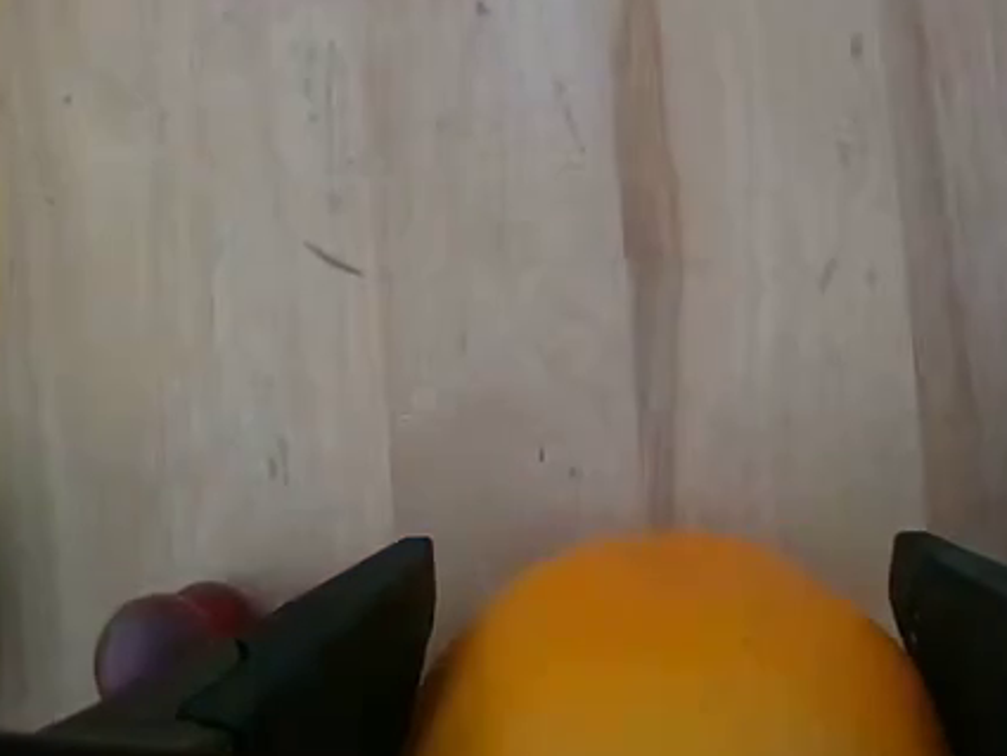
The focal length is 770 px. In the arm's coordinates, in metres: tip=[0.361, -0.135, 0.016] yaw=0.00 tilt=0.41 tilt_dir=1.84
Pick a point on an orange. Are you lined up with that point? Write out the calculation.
Orange: pixel (674, 690)
Going straight down, the gripper lands at: (662, 563)
Offset right in the image ≈ 0.002 m
Offset up in the image ≈ -0.009 m
Image right, in the arm's axes = (cos(yaw), sin(yaw)) = (cos(0.00), sin(0.00)) = (1.000, 0.000)
Image up, in the arm's axes = (-sin(yaw), cos(yaw)) = (0.000, 1.000)
Move = offset right × image right + offset up × image up = 0.002 × (1.000, 0.000) + (-0.009) × (0.000, 1.000) = (0.002, -0.009) m
New position = tip + move = (0.361, -0.135) + (0.002, -0.009) = (0.363, -0.144) m
Length of the move = √(0.002² + (-0.009)²) = 0.009 m
Lined up (within 0.02 m)? 0.009 < 0.02, so yes
